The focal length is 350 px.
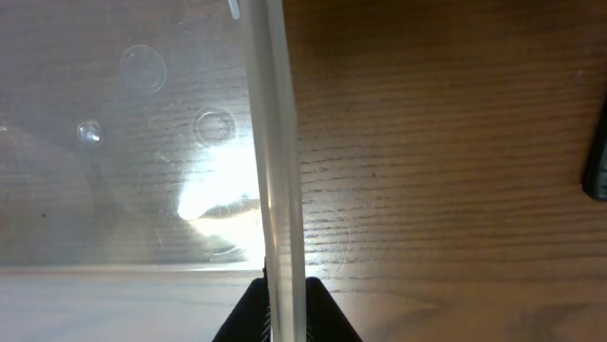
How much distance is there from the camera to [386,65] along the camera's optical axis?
151mm

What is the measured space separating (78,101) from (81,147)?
0.075ft

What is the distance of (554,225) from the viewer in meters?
0.18

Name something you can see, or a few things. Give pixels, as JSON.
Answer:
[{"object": "clear wall", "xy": [274, 147]}]

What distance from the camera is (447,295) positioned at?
0.20 meters

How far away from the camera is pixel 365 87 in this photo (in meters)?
0.15

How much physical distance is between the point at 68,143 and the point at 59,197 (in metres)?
0.03

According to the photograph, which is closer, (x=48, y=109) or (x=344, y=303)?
(x=48, y=109)

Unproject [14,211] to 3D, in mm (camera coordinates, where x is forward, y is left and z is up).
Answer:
(178, 156, -22)

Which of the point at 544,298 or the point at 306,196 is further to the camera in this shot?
the point at 544,298

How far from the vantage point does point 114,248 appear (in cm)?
18.7

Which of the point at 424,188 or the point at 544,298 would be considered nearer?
the point at 424,188

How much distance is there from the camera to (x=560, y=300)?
0.20 meters

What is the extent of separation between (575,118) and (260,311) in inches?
6.42

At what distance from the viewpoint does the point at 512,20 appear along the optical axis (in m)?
0.14

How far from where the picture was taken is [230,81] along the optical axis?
0.15m

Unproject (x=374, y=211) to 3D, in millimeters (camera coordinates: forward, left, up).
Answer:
(177, -35, -20)
